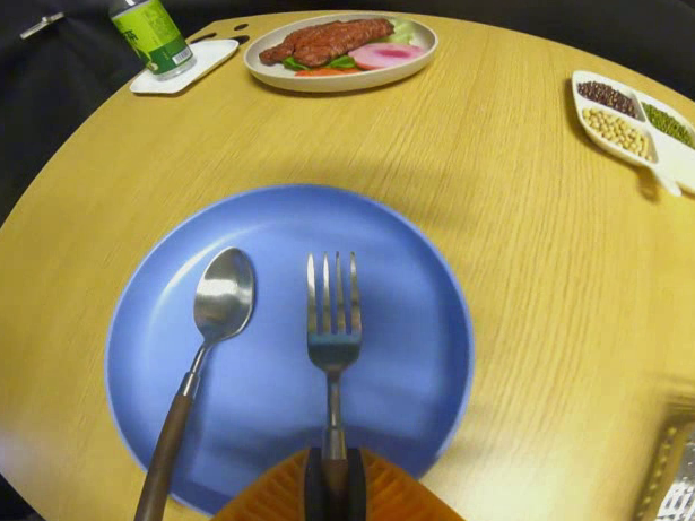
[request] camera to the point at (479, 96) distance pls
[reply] Maybe 11.4 in.
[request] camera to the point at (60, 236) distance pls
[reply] Maybe 10.8 in.
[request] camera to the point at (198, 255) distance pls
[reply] Maybe 8.6 in.
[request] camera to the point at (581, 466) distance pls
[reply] Maybe 5.4 in.
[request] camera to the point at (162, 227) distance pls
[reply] Maybe 10.0 in.
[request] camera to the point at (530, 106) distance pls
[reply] Maybe 11.0 in.
